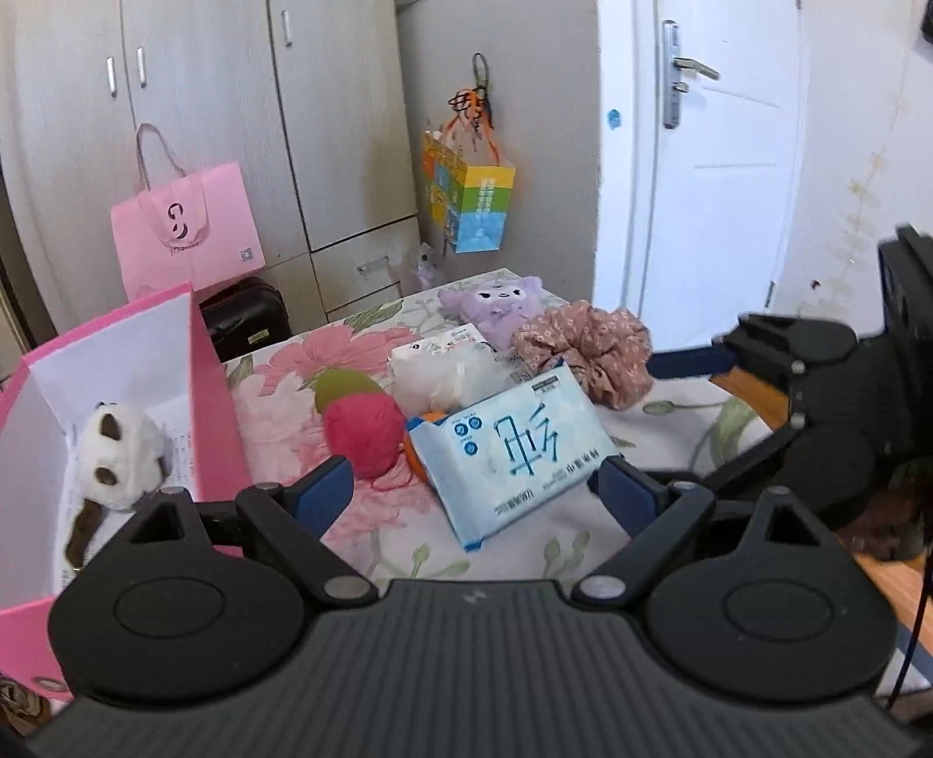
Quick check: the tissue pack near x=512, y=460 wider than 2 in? Yes.
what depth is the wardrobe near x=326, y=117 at 92.0 cm.
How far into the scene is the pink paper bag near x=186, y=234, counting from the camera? 72.9 cm.
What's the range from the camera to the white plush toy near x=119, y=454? 22.3 cm.
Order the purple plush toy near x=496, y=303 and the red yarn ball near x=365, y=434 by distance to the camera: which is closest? The red yarn ball.
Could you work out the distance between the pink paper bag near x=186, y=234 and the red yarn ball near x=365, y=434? 75.4 cm.
